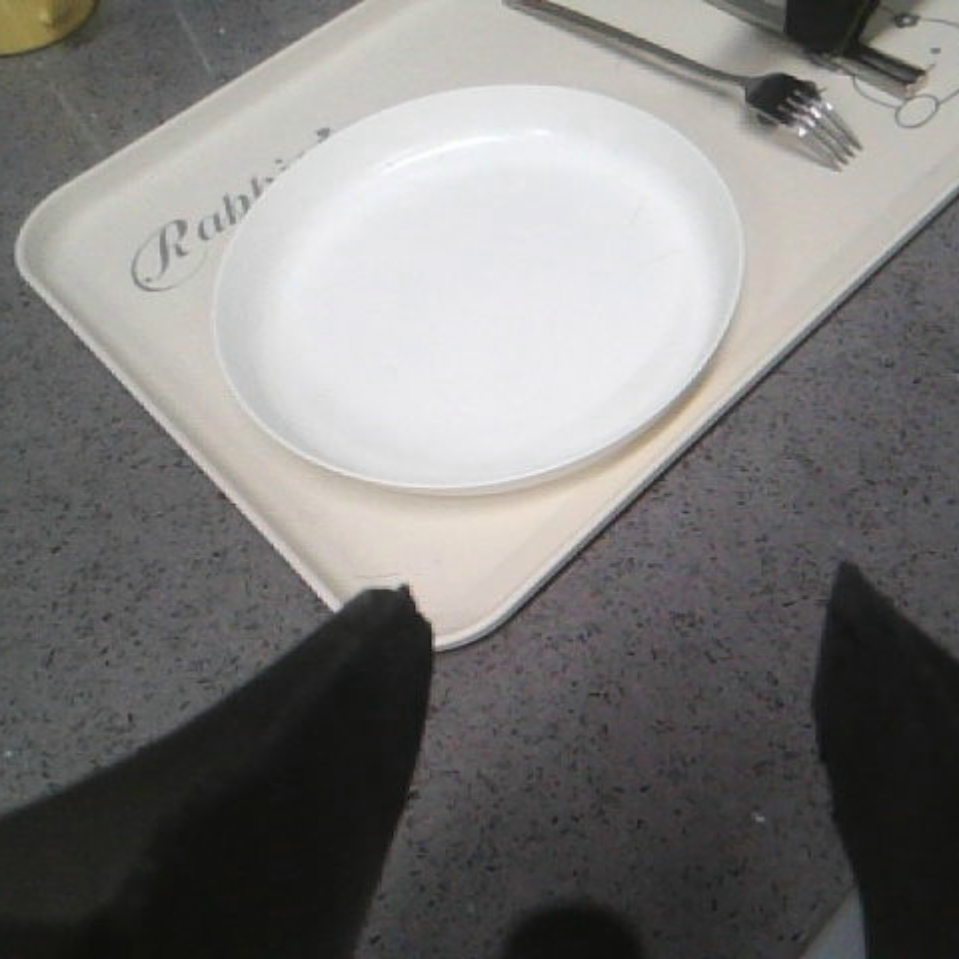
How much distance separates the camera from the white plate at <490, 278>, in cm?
36.0 centimetres
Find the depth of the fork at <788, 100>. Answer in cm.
38.1 centimetres
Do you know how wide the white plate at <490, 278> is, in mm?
182 millimetres
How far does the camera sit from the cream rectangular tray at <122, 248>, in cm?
38.7 centimetres
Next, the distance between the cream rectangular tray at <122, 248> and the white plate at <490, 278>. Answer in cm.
15.1 centimetres
